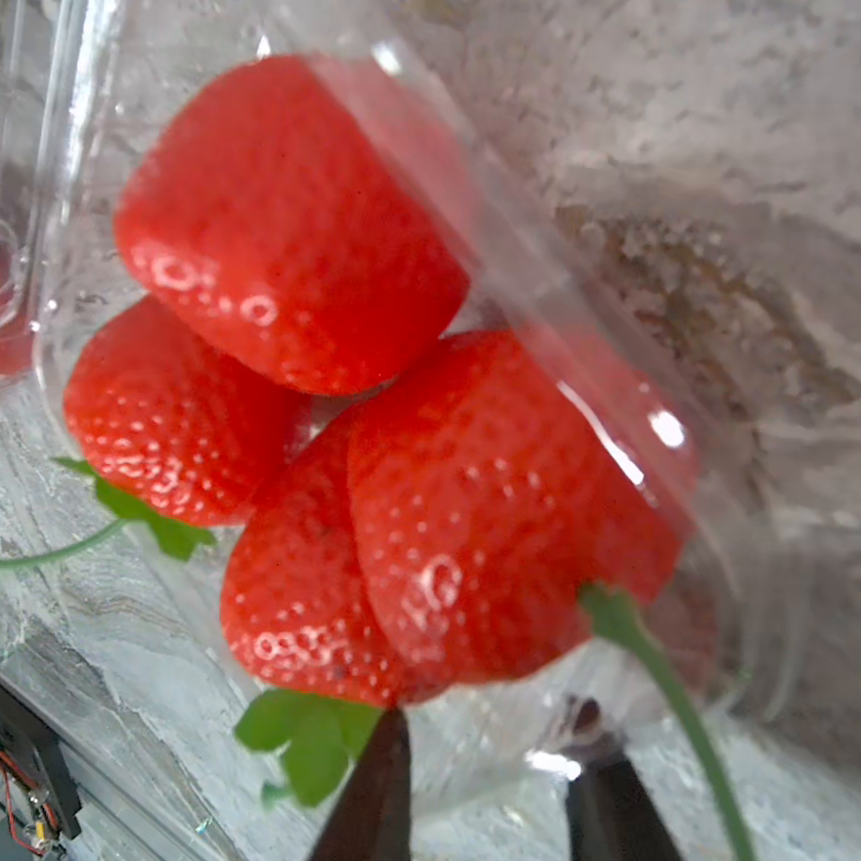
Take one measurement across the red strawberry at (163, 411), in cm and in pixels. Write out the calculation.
True size ~ 3.3 cm
Edge pixels: (80, 357), (267, 479)
Apparent size = sqrt((267 - 80)**2 + (479 - 357)**2) = 223 px
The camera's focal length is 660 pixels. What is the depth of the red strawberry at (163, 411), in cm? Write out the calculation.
Distance = focal length * true size / apparent size = 660 * 3.3 / 223 = 9.8 cm
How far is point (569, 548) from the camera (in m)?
0.078
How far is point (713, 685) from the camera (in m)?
0.098
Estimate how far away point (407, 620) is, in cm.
7.9
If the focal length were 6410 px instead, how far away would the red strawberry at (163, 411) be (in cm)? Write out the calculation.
Distance = focal length * true size / apparent size = 6410 * 3.3 / 223 = 94.9 cm
